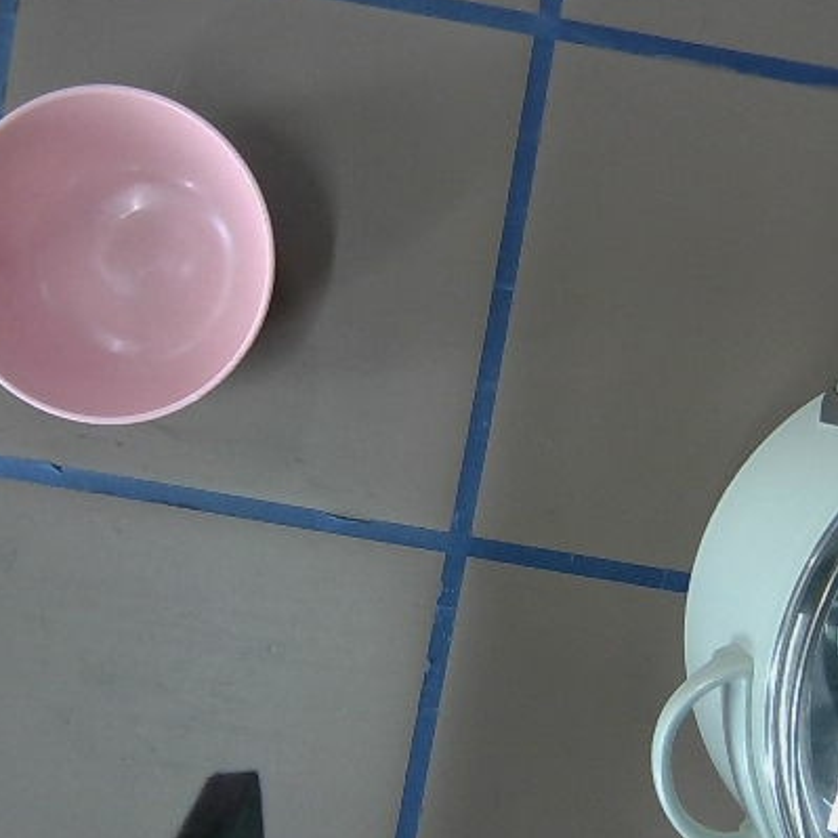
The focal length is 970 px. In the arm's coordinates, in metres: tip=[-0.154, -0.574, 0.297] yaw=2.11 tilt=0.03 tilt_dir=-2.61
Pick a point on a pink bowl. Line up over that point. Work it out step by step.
Pink bowl: pixel (108, 244)
Spot straight below the gripper: (503, 519)
Offset right in the image ≈ -0.176 m
Offset up in the image ≈ 0.127 m
Image right, in the arm's axes = (cos(yaw), sin(yaw)) = (cos(2.11), sin(2.11)) = (-0.513, 0.858)
Image up, in the arm's axes = (-sin(yaw), cos(yaw)) = (-0.858, -0.513)
Move = offset right × image right + offset up × image up = -0.176 × (-0.513, 0.858) + 0.127 × (-0.858, -0.513) = (-0.019, -0.216) m
New position = tip + move = (-0.154, -0.574) + (-0.019, -0.216) = (-0.173, -0.790) m
Distance to move = √((-0.019)² + (-0.216)²) = 0.217 m
Lined up to begin with (within 0.02 m)? 0.217 ≥ 0.02, so no
